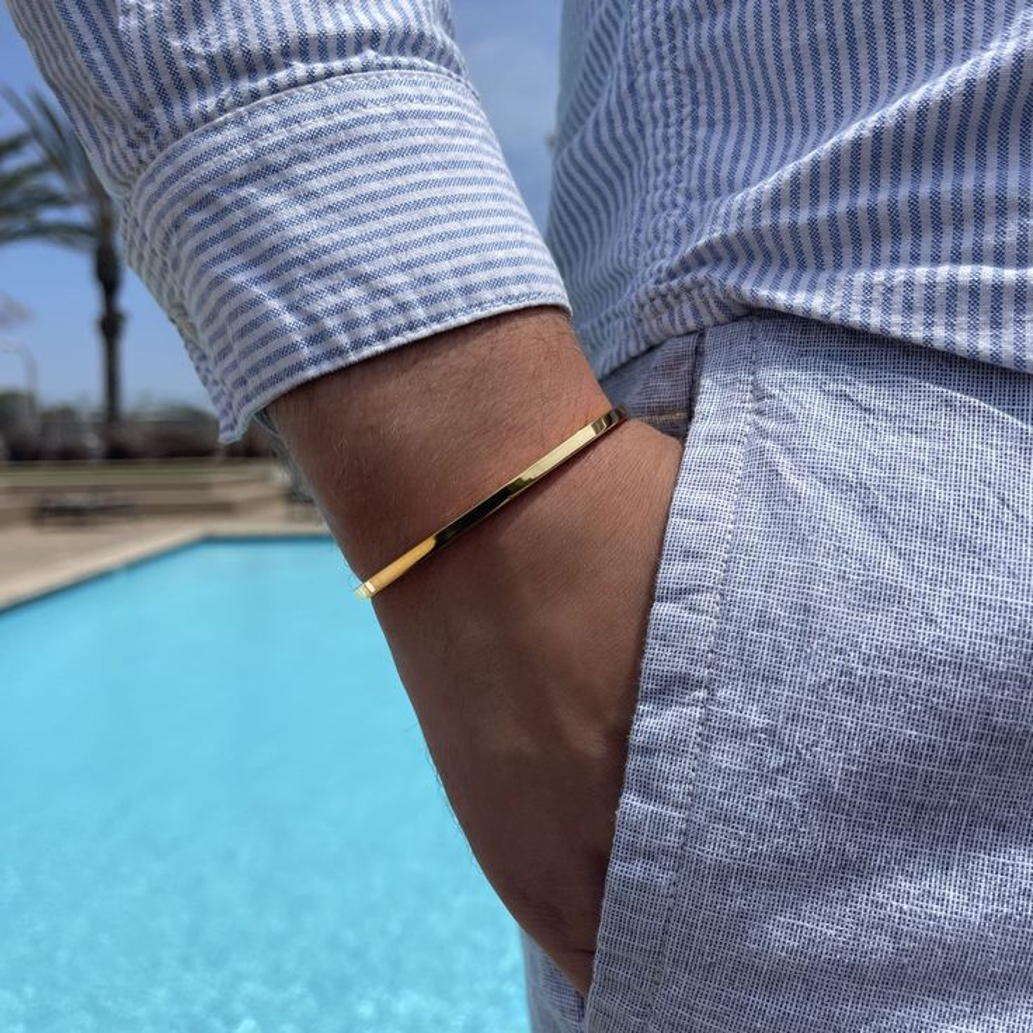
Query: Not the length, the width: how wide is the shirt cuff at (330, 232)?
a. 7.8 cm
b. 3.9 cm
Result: a
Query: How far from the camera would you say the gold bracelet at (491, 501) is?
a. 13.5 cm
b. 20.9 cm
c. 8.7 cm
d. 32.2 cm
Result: d
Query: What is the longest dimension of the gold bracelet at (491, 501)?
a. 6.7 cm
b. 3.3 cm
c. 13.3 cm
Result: a
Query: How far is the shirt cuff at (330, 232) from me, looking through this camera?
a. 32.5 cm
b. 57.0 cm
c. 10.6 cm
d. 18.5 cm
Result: a
